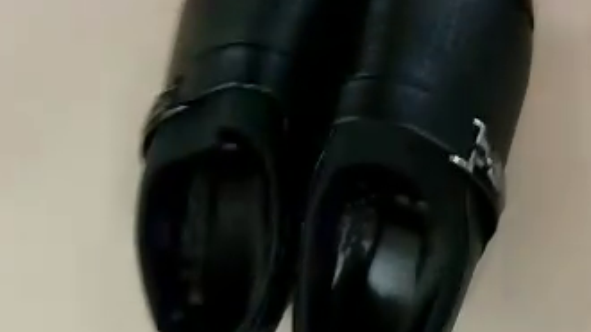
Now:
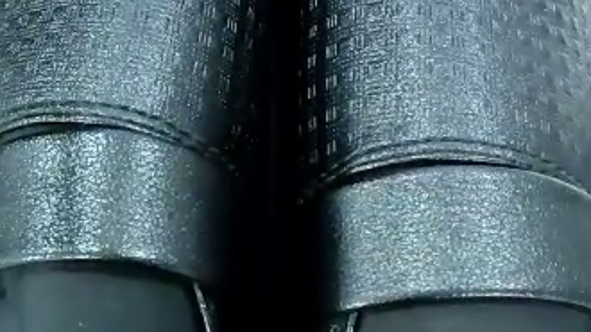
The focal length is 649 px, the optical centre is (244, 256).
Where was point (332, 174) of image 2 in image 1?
moved
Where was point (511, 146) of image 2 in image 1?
moved
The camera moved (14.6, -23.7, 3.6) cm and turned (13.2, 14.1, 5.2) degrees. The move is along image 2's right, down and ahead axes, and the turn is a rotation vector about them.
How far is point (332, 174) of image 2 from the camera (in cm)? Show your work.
In image 1: it moved, so can't triangulate
Estimated depth ≈ 11.0 cm
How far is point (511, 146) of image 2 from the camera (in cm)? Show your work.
In image 1: it moved, so can't triangulate
Estimated depth ≈ 10.2 cm
